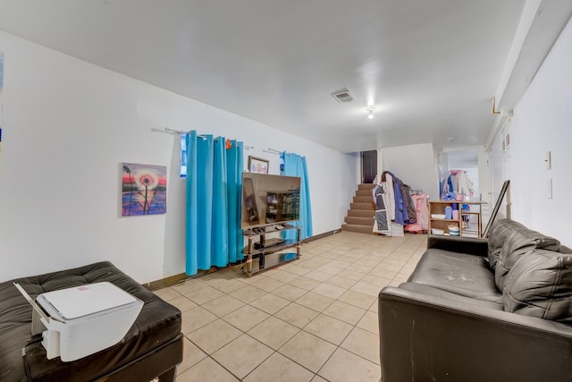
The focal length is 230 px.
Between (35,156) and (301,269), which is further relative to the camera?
(301,269)

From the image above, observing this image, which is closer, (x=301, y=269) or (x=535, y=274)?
(x=535, y=274)

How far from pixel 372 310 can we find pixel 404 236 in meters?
4.40

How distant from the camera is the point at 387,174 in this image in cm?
653

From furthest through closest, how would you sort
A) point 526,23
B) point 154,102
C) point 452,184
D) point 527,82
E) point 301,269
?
point 452,184 > point 301,269 > point 154,102 > point 527,82 > point 526,23

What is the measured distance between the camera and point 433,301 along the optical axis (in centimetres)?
115

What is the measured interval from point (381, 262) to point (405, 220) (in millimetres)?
3133

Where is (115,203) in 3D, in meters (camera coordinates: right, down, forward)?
(-1.80, 0.13, 2.45)

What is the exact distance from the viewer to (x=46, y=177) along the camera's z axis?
2.03 metres

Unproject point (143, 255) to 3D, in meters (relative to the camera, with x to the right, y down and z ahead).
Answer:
(-1.64, 0.74, 2.66)

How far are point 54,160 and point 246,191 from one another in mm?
1982

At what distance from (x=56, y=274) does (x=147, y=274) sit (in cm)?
84

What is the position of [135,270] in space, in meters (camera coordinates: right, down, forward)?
(-1.69, 0.89, 2.60)

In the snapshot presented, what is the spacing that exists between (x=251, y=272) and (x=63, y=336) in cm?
234

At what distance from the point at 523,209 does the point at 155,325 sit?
12.2 ft

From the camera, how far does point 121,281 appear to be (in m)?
1.88

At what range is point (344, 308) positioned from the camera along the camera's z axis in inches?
93.8

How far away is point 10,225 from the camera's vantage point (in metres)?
1.87

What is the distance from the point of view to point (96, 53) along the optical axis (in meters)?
2.12

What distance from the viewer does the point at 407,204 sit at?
6676 millimetres

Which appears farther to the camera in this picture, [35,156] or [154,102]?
[154,102]

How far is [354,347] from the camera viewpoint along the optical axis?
1780mm

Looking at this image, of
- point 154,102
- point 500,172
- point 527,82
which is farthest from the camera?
point 500,172
